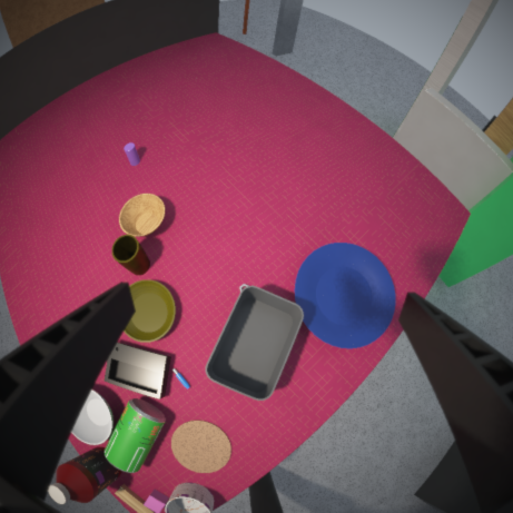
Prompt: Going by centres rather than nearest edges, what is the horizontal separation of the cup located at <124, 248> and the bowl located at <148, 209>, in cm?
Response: 8.8

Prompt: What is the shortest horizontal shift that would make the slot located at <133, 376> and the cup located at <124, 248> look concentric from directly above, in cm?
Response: 20.6

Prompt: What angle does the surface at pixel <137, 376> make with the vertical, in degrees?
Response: 90

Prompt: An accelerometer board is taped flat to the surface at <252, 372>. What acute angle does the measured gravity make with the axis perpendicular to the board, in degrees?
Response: 0

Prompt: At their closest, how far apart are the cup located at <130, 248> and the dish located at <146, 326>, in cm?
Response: 1.7

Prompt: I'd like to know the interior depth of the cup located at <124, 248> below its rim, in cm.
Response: 7.4

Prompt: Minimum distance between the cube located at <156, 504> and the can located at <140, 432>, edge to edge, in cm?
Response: 5.2

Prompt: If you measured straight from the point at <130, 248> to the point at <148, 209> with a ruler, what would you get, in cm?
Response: 10.1

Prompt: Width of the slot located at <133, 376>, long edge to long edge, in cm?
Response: 3.7

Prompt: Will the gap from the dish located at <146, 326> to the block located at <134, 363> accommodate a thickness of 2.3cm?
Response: nope

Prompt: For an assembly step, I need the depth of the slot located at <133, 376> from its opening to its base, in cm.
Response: 2.6

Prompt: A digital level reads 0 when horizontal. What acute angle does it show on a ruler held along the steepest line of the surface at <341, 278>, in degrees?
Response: 0

